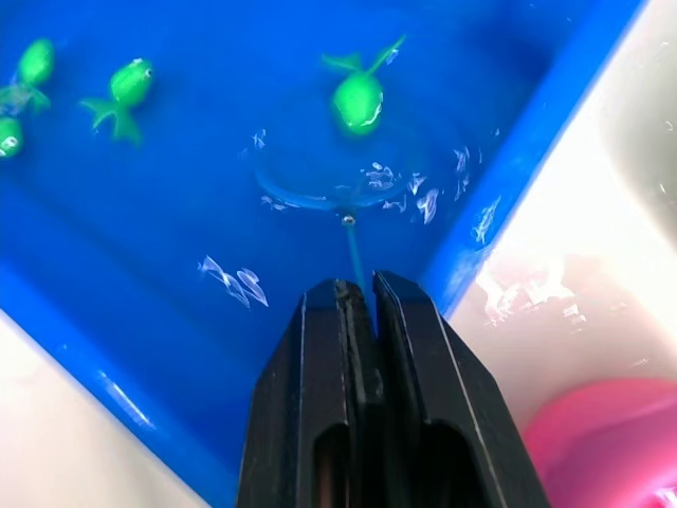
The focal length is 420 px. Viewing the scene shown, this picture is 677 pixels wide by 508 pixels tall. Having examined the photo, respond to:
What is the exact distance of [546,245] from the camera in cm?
17.7

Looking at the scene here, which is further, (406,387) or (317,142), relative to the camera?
(317,142)

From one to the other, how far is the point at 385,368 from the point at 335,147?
0.12 meters

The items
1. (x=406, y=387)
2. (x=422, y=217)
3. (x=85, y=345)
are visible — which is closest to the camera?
(x=406, y=387)

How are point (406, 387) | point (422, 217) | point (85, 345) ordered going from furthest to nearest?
point (422, 217) > point (85, 345) > point (406, 387)

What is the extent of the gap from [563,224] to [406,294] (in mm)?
134

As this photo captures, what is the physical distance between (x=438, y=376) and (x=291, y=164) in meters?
0.13

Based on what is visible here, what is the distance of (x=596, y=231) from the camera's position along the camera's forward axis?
178 millimetres

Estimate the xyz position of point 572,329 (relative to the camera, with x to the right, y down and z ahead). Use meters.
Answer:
(0.098, 0.033, 0.172)

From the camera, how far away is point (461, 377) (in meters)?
0.06

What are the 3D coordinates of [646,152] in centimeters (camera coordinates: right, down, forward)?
(13.3, -4.1, 17.7)

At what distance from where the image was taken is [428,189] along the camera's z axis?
0.17 meters

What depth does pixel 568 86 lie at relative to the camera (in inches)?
4.05

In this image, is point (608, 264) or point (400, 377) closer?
point (400, 377)

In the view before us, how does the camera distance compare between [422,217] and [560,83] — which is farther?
[422,217]

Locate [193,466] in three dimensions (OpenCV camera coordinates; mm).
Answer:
(-31, 47, 89)

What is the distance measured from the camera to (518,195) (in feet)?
0.33

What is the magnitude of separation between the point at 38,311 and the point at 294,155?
0.350 feet

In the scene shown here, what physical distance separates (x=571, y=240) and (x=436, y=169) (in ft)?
0.22

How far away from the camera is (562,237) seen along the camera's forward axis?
17.8 cm

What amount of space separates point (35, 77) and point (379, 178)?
17.8 centimetres

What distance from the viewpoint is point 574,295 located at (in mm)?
174

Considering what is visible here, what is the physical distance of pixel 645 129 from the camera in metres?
0.18
